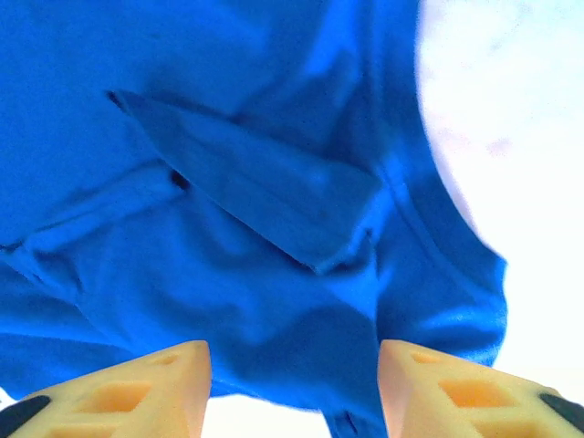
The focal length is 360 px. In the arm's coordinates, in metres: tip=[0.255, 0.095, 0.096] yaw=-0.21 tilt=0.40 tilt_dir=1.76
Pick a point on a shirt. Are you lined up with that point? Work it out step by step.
Shirt: pixel (255, 201)
Spot straight below the gripper: (319, 284)
Offset right in the image ≈ -0.031 m
Offset up in the image ≈ 0.038 m
Image right, in the arm's axes = (cos(yaw), sin(yaw)) = (cos(-0.21), sin(-0.21)) = (0.978, -0.208)
Image up, in the arm's axes = (-sin(yaw), cos(yaw)) = (0.208, 0.978)
Move = offset right × image right + offset up × image up = -0.031 × (0.978, -0.208) + 0.038 × (0.208, 0.978) = (-0.022, 0.044) m
New position = tip + move = (0.255, 0.095) + (-0.022, 0.044) = (0.233, 0.139) m
Length of the move = √((-0.022)² + 0.044²) = 0.049 m
Lined up (within 0.02 m)? 0.049 ≥ 0.02, so no
